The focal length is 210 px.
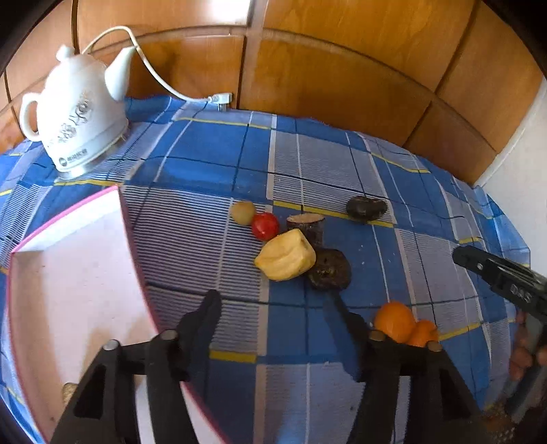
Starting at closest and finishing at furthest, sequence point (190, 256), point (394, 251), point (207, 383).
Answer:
point (207, 383) < point (190, 256) < point (394, 251)

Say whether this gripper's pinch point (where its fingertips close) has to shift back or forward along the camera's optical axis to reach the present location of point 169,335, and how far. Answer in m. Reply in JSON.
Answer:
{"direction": "back", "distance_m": 0.060}

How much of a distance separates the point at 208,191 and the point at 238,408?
8.22 inches

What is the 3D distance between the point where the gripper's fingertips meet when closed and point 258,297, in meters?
0.04

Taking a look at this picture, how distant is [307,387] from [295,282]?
0.309 ft

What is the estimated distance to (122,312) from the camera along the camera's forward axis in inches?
5.26

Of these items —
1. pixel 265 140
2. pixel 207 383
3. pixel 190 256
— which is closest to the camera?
pixel 207 383

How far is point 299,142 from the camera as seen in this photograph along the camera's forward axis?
0.977 feet

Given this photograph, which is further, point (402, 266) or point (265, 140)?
point (265, 140)

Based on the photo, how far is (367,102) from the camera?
0.32m

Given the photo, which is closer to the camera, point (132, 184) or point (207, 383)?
point (207, 383)

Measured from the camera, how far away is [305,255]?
0.514 feet

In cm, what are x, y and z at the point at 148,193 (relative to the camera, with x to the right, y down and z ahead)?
(-13.6, -5.0, 19.9)

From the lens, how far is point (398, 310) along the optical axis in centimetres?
15.3

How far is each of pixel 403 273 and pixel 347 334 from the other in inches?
7.35

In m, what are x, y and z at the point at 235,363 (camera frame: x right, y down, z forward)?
(-0.028, 0.096, 0.138)

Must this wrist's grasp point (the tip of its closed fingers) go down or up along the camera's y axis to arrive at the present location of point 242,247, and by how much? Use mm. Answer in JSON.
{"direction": "up", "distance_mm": 26}

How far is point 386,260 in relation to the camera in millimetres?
219

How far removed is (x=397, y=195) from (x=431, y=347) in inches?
11.22

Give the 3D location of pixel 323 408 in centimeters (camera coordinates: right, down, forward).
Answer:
(4.2, 14.0, 12.7)

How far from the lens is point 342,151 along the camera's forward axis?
1.015 feet

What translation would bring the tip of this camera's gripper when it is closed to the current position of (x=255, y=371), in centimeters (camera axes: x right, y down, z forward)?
(-1.3, 6.7, 0.8)

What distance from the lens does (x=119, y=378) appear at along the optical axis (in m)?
0.05

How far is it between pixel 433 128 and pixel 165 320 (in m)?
0.60

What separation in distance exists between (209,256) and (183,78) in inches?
13.58

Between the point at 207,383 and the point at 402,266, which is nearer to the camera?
the point at 207,383

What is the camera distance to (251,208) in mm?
196
